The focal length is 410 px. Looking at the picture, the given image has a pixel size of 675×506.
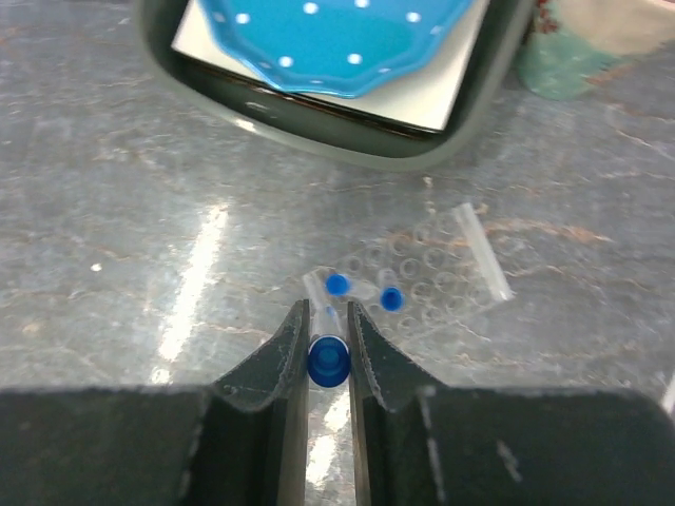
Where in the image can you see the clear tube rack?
(431, 279)

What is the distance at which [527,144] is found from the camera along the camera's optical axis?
0.32 m

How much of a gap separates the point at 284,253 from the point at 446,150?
15.0 cm

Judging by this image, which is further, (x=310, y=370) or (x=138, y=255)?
(x=138, y=255)

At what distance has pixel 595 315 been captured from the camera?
1.045 feet

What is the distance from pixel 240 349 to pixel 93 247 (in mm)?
155

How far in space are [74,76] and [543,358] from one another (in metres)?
0.45

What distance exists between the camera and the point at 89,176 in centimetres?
35.0

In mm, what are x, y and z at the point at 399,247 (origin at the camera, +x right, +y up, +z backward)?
(51, 5, -329)

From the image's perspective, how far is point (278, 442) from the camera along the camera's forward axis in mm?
53

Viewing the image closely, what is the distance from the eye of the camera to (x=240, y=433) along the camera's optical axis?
4.5 centimetres

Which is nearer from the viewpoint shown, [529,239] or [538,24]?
[538,24]

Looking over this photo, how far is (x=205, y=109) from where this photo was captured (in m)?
0.28

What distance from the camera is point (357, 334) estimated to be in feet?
0.36

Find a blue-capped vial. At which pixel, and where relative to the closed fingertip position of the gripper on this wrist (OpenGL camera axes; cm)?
(328, 362), offset (0.0, -1.0, 3.3)

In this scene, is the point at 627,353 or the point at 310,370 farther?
the point at 627,353

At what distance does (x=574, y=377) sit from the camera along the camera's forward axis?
0.32m

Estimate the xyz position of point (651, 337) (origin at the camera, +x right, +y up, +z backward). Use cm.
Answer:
(24.4, -6.5, -31.6)

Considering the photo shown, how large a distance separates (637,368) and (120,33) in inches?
19.73
